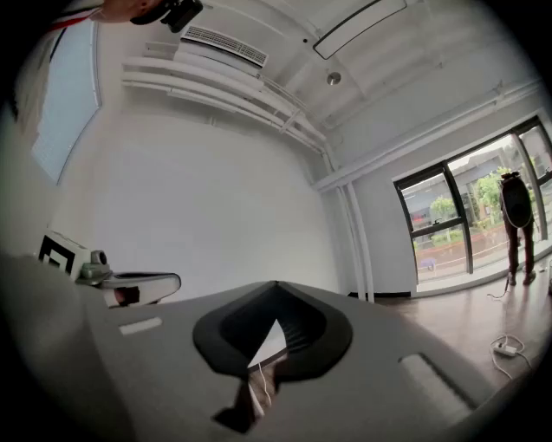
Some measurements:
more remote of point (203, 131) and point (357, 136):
point (357, 136)
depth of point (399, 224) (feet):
4.4
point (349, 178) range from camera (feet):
5.5
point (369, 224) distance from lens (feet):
5.5
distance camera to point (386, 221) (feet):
4.9
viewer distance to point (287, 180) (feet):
5.6
